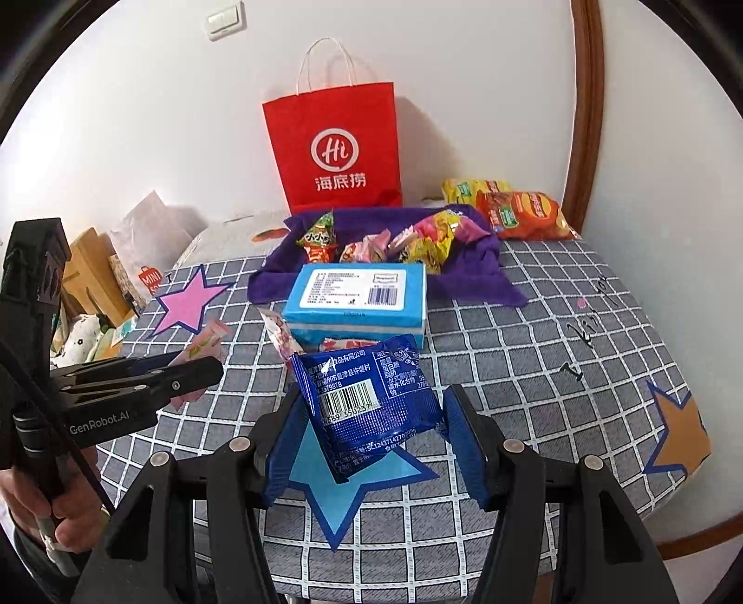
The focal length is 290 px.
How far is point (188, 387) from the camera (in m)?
0.134
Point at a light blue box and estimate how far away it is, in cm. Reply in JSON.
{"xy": [334, 300], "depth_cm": 30.7}
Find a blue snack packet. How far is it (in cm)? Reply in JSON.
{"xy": [370, 397], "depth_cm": 10.1}
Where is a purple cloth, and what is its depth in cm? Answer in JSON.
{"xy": [470, 275], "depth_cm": 35.0}
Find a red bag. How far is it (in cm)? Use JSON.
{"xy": [334, 139], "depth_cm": 42.3}
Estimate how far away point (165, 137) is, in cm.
45.2
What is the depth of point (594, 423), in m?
0.221
